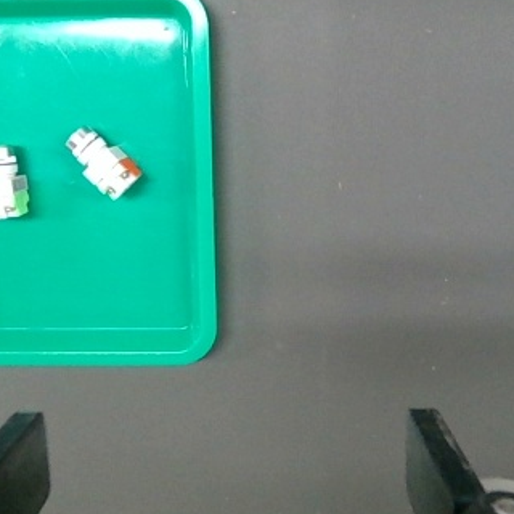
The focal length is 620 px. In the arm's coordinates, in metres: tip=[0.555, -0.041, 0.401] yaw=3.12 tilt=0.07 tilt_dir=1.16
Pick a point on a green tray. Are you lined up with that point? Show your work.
Green tray: pixel (90, 281)
Where the gripper would land: (269, 217)
Error right in the picture ~ -0.167 m
Error up in the picture ~ -0.058 m
Picture right, in the arm's axes = (cos(yaw), sin(yaw)) = (cos(3.12), sin(3.12)) = (-1.000, 0.022)
Picture up, in the arm's axes = (-sin(yaw), cos(yaw)) = (-0.022, -1.000)
Move = error right * picture right + error up * picture up = -0.167 * (-1.000, 0.022) + (-0.058) * (-0.022, -1.000) = (0.168, 0.054) m
New position = tip + move = (0.555, -0.041) + (0.168, 0.054) = (0.723, 0.013) m
Length of the move = sqrt(0.168**2 + 0.054**2) = 0.176 m
Lined up (within 0.02 m)? 0.176 >= 0.02, so no
